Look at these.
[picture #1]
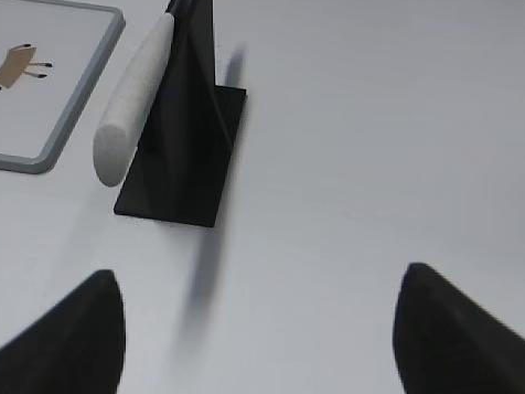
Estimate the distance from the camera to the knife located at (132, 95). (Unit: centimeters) Maybe 28.9 cm.
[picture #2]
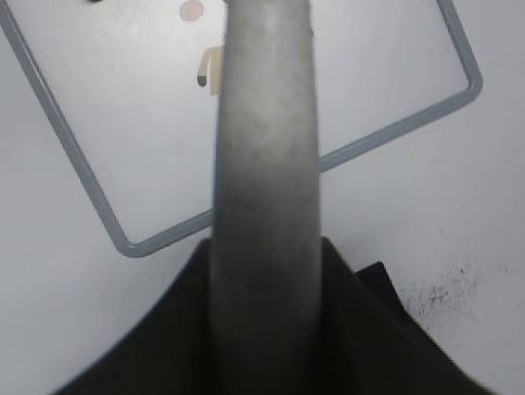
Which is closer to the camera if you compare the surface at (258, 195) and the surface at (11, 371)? Closer: the surface at (258, 195)
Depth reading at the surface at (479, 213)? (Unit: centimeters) I'd estimate 31.1 cm.
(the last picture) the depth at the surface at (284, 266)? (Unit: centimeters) 8.6 cm, roughly.
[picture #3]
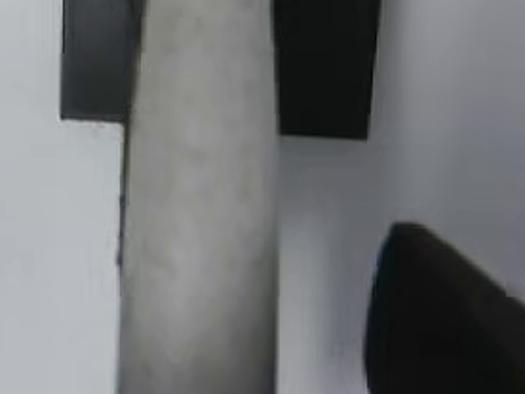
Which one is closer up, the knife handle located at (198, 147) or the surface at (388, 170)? The knife handle located at (198, 147) is closest.
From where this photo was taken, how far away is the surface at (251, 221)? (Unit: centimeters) About 9.5 cm.
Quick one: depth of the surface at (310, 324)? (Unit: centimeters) I'd estimate 25.9 cm.
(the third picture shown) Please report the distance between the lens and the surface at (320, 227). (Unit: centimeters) Depth: 25.0 cm.
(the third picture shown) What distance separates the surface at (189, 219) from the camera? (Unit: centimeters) Approximately 9.3 cm.
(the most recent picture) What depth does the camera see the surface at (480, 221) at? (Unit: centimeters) Roughly 25.0 cm from the viewpoint.
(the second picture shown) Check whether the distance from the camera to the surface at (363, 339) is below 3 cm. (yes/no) no
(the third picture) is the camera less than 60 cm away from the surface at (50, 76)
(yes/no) yes
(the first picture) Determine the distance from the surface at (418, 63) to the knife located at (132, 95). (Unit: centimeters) Just about 35.4 cm.
